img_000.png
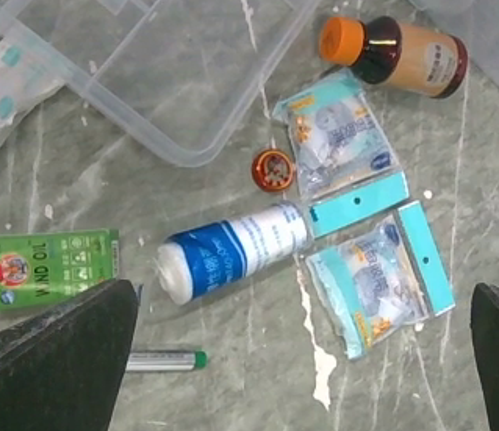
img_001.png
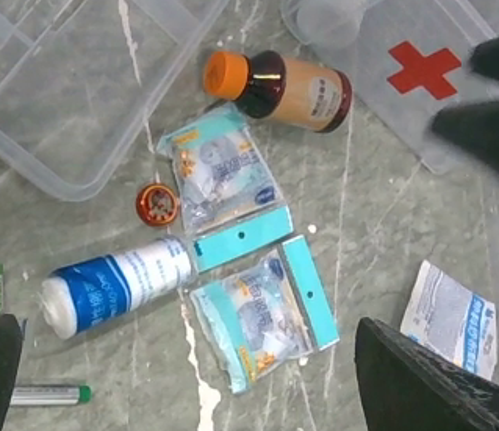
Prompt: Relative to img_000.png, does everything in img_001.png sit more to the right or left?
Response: left

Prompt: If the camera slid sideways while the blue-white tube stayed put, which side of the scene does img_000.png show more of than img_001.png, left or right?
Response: left

